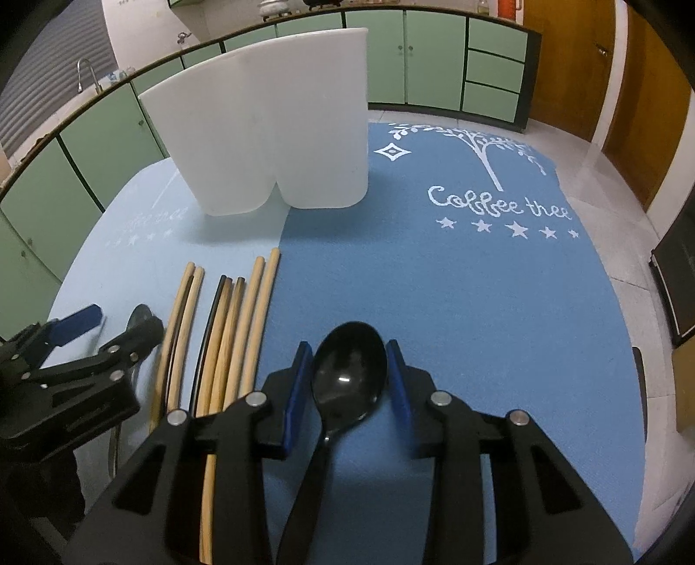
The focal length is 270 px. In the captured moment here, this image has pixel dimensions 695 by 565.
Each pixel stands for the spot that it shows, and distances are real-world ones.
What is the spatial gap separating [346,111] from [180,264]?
0.16 meters

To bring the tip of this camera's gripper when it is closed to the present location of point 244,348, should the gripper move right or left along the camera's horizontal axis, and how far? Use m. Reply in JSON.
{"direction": "left", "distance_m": 0.056}

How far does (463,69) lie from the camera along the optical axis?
3.600 ft

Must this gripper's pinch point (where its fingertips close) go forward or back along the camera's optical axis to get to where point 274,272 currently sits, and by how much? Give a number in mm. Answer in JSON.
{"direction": "forward", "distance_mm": 27}

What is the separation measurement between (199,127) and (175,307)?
117 millimetres

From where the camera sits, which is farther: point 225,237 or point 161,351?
point 225,237

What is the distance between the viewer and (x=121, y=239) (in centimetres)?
20.7

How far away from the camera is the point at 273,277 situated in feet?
0.51

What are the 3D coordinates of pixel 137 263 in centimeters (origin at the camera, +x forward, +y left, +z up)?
(18.1, 18.6, 1.9)

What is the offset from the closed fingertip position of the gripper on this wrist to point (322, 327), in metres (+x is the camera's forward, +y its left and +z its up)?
(0.006, 0.014, 0.014)

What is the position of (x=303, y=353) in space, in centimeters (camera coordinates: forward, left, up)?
(11.1, 1.9, -3.0)

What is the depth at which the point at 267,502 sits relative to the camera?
85 mm

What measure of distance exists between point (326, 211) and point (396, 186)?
0.191 feet

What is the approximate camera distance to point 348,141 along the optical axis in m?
0.14

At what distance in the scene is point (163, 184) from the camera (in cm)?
25.0

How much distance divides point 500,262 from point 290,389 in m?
0.14

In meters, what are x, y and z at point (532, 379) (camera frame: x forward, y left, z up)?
(0.106, -0.094, -0.049)

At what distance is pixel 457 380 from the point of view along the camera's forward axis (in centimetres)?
11.3

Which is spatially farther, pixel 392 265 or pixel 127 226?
pixel 127 226

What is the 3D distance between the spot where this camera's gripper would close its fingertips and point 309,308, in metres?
0.04

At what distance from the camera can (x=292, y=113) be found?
0.404 feet

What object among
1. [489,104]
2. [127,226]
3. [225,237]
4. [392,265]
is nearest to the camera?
[392,265]

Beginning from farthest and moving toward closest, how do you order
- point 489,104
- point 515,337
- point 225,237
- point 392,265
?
1. point 489,104
2. point 225,237
3. point 392,265
4. point 515,337

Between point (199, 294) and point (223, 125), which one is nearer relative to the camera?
point (223, 125)

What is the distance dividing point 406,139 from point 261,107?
0.539 feet

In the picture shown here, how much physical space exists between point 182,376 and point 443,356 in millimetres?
142

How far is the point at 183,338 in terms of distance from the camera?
0.14m
